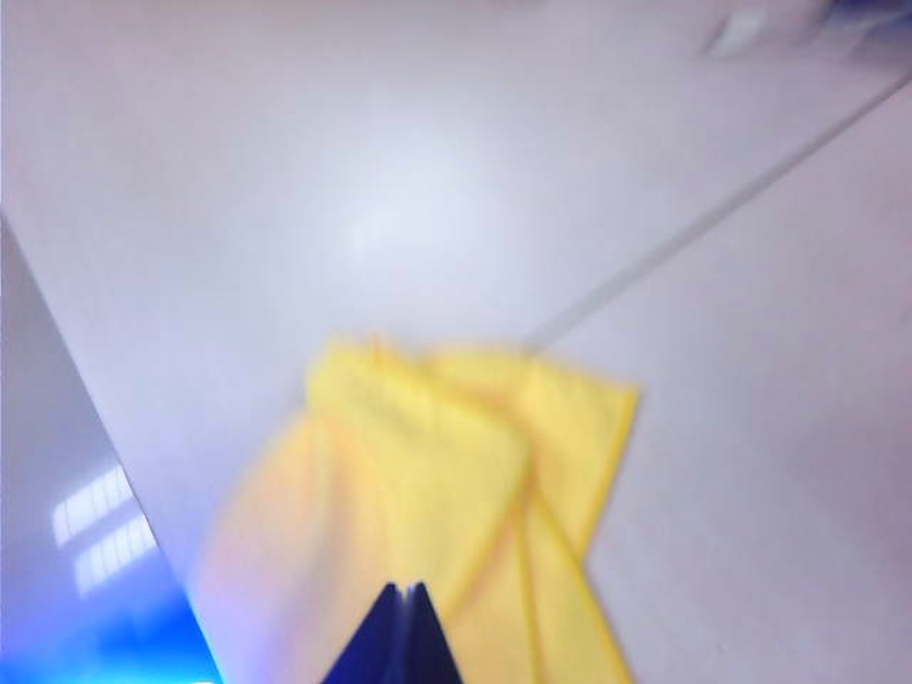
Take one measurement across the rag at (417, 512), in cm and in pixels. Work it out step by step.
True span ≈ 18.0 cm
Opposite edges: (224, 509), (601, 515)
Span in pixels = √((601 − 224)² + (515 − 509)²) = 377 px
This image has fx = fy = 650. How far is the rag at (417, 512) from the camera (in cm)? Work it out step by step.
Depth = focal length × true span ÷ span in pixels = 650 × 18.0 ÷ 377 = 31.0 cm
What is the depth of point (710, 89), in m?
0.382
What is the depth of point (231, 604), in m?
0.298
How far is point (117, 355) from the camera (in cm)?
35.4
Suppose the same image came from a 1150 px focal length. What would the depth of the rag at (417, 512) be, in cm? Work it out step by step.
Depth = focal length × true span ÷ span in pixels = 1150 × 18.0 ÷ 377 = 54.9 cm
